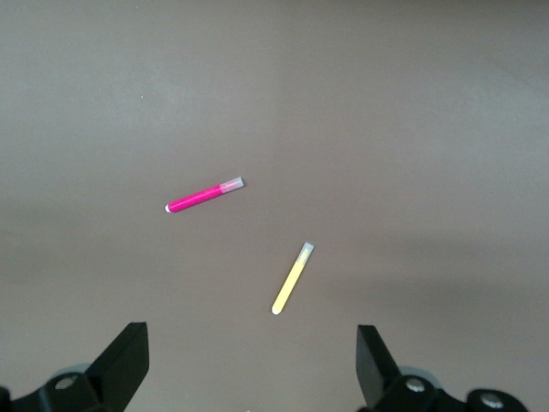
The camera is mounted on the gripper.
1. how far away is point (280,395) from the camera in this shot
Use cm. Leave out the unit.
62.4
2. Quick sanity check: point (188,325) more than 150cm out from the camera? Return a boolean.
False
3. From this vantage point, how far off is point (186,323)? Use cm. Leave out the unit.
61.3
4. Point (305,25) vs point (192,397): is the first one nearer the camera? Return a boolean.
True
